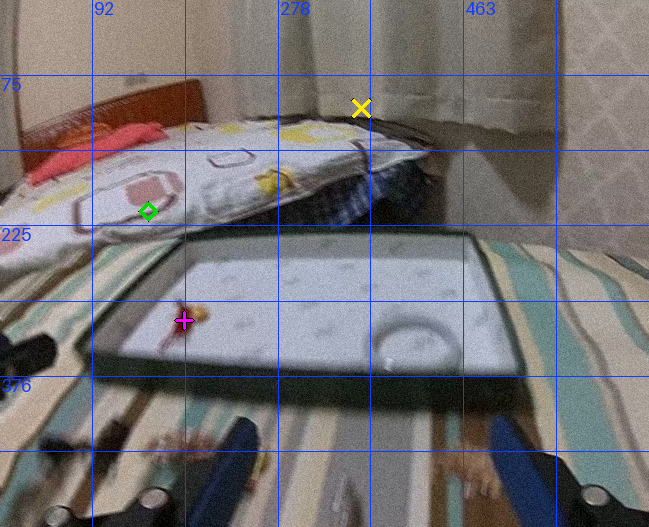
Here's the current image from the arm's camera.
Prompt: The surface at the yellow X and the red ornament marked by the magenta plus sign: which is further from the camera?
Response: the surface at the yellow X

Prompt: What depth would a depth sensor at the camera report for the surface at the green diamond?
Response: 0.696 m

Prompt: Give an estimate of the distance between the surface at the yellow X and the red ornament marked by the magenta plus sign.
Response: 0.927 m

